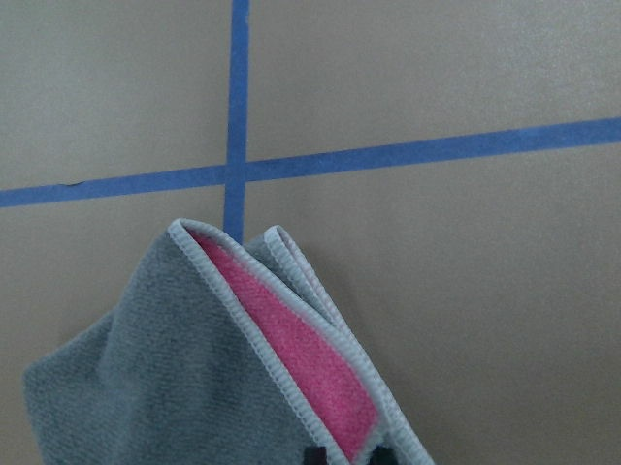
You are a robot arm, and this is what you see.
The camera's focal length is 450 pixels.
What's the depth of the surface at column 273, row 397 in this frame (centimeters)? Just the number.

16.8

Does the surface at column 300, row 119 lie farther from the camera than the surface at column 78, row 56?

no

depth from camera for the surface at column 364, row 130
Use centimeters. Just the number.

19.9

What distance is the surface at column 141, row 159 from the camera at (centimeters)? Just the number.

23.0

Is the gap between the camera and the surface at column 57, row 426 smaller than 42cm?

yes

